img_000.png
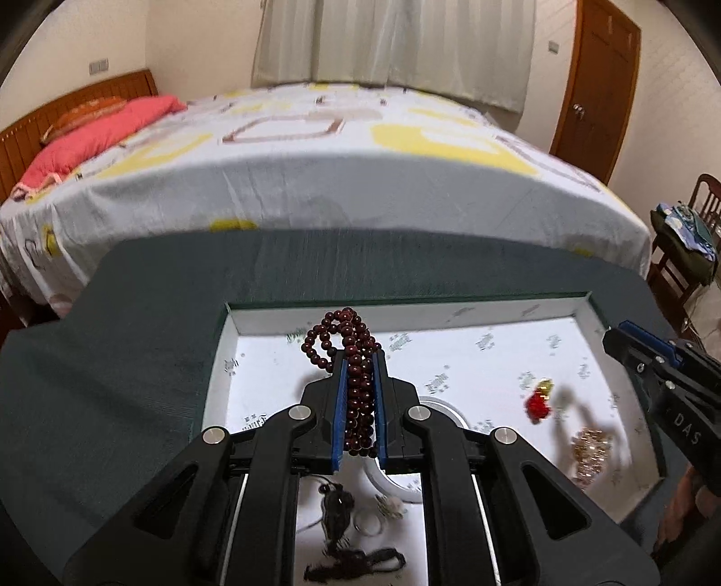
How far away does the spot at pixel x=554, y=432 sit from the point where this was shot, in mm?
The depth is 149mm.

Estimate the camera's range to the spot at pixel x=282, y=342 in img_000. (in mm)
Estimated at 197mm.

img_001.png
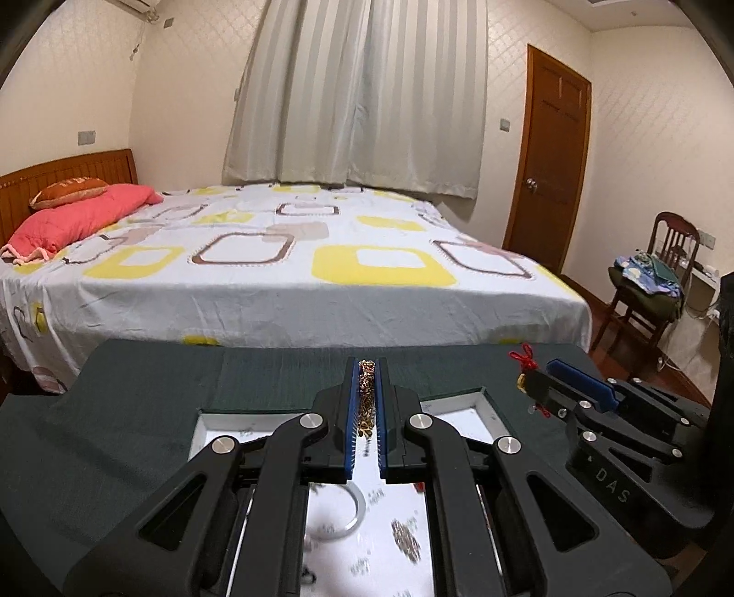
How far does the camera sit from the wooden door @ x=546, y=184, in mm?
Estimated at 1825mm.

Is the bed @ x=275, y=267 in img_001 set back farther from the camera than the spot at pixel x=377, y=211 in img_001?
no

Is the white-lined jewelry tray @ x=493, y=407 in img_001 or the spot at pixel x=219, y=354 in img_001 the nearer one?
It's the white-lined jewelry tray @ x=493, y=407 in img_001.

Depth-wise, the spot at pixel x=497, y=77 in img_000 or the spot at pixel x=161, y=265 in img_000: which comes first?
The spot at pixel x=161, y=265 in img_000 is closer to the camera.

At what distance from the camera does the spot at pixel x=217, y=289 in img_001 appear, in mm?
It's about 414mm away.

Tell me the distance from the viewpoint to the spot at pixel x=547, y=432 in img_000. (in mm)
Around 150mm.

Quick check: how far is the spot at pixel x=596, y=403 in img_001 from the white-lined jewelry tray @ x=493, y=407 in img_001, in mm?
Just about 201mm.

